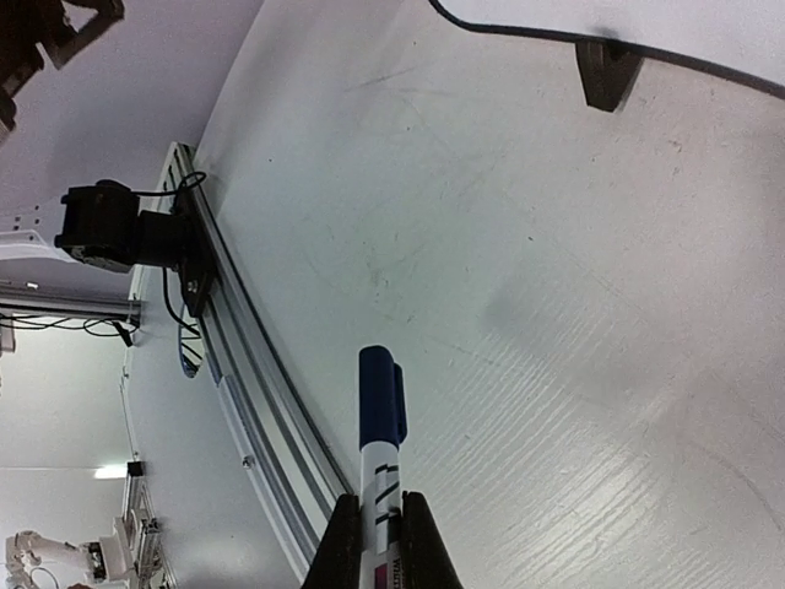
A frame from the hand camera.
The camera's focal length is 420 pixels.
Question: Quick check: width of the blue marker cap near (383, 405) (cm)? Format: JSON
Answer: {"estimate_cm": 1.4}

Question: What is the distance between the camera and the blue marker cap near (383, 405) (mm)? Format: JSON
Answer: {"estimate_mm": 122}

